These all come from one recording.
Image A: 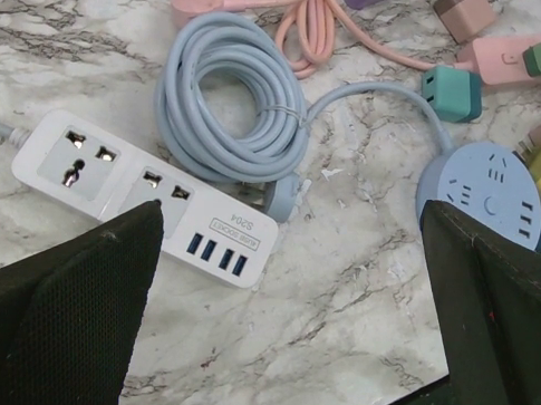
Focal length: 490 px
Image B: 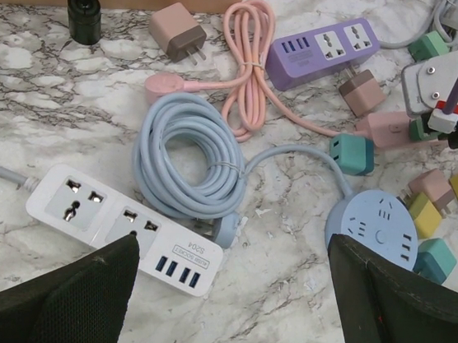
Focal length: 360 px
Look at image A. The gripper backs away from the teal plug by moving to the left.
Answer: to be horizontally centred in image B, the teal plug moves left.
